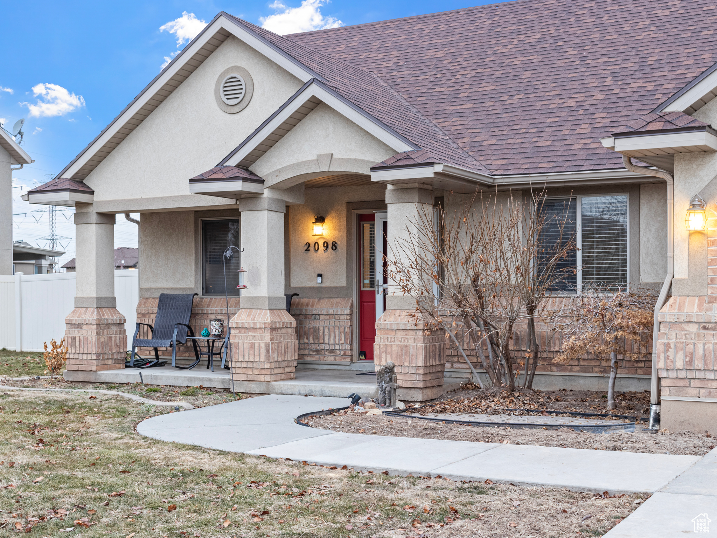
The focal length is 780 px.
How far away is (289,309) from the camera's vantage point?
12820 millimetres

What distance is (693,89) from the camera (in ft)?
25.6

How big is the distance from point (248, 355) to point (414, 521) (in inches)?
253

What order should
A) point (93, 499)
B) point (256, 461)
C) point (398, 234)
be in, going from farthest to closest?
1. point (398, 234)
2. point (256, 461)
3. point (93, 499)

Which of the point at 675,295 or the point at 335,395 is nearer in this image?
the point at 675,295

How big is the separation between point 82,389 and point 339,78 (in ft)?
19.8

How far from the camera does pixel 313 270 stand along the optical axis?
13.0 metres

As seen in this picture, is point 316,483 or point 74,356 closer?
point 316,483

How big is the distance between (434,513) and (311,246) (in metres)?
8.11

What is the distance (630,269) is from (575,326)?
175 centimetres

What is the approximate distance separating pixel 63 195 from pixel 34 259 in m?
23.5

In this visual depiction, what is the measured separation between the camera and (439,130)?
469 inches

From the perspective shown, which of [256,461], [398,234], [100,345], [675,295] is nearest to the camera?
[256,461]

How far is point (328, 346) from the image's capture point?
12742mm

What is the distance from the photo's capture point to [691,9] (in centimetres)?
1266

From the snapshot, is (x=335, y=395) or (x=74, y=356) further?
(x=74, y=356)

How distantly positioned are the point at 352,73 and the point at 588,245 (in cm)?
469

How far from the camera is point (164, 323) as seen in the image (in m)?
13.6

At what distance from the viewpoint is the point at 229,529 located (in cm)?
502

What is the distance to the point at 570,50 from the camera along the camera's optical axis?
41.9 feet

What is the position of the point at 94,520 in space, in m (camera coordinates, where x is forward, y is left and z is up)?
(5.22, 1.76, -1.68)

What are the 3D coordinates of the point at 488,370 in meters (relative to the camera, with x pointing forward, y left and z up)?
(10.24, -1.70, -1.32)

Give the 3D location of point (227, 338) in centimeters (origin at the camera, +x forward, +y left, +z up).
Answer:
(1212, 203, -107)
